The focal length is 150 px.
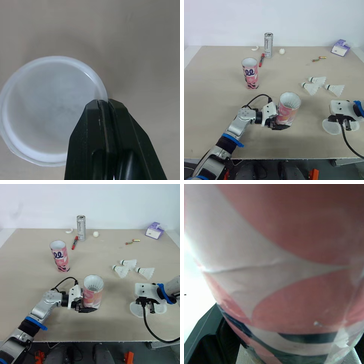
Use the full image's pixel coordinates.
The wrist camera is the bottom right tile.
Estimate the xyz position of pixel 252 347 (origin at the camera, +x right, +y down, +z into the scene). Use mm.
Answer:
(-9, 31, 63)

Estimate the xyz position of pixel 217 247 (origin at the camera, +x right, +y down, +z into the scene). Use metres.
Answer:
(-0.018, -0.008, 0.048)

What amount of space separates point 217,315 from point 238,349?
0.078 ft

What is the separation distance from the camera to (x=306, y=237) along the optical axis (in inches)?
1.57

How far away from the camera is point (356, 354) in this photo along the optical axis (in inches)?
3.41

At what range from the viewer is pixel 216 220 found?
0.143 ft

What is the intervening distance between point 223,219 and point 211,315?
0.151ft

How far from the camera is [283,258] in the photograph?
0.141 ft

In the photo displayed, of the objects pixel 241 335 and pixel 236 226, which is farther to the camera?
pixel 241 335

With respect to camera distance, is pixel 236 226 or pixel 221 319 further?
pixel 221 319

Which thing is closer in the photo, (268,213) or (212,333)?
(268,213)

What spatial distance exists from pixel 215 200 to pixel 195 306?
10.0 cm

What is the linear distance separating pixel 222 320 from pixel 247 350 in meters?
0.019

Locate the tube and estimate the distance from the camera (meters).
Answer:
[286, 259], 0.043 meters

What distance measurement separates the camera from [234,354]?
0.242 ft

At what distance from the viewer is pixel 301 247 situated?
0.134 ft

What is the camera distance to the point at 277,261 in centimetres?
4.4

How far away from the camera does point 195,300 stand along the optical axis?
0.122 m
